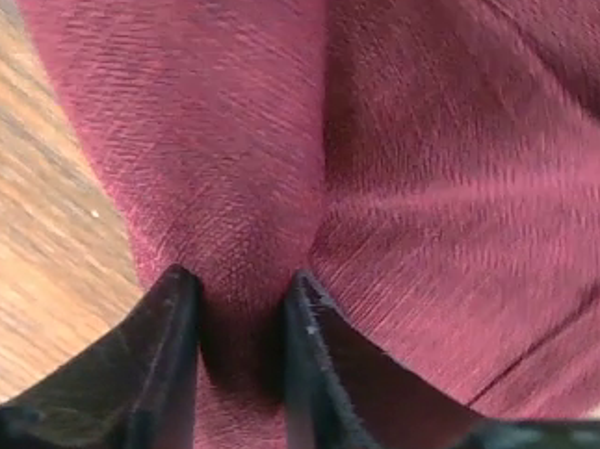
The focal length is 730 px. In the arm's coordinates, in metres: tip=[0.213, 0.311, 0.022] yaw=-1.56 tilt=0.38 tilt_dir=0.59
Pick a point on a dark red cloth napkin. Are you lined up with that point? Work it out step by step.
Dark red cloth napkin: at (535, 160)
Going straight down, the gripper lands at: (240, 279)
Gap right in the picture: about 0.053 m
Gap up in the picture: about 0.028 m
Picture right, in the arm's axes = (cos(yaw), sin(yaw)) = (cos(-1.56), sin(-1.56)) = (0.011, -1.000)
Picture up, in the arm's axes = (-sin(yaw), cos(yaw)) = (1.000, 0.011)
Move = gap right * picture right + gap up * picture up = 0.053 * (0.011, -1.000) + 0.028 * (1.000, 0.011) = (0.029, -0.053) m
Target = tip + move = (0.213, 0.311) + (0.029, -0.053) = (0.242, 0.258) m
Distance to move = sqrt(0.029^2 + (-0.053)^2) = 0.060 m
Lined up (within 0.02 m)? 0.060 >= 0.02, so no
